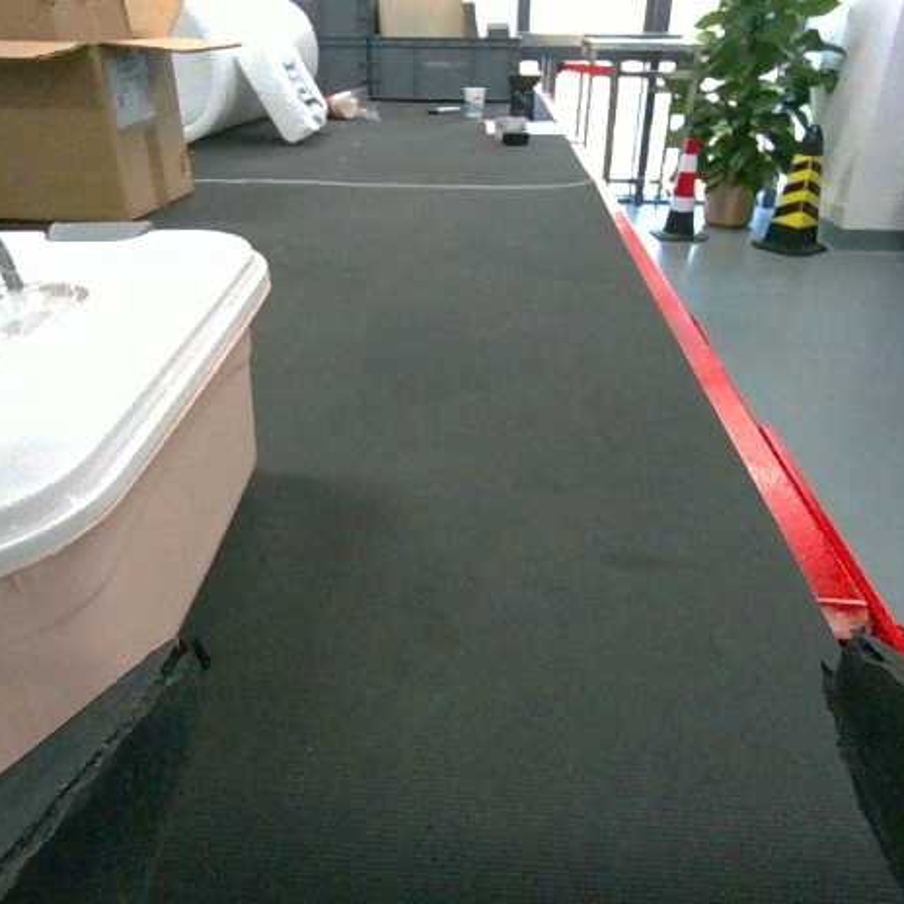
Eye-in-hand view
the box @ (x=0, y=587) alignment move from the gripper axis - 158 mm to the left and 89 mm down.
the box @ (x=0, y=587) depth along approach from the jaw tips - 129 mm.
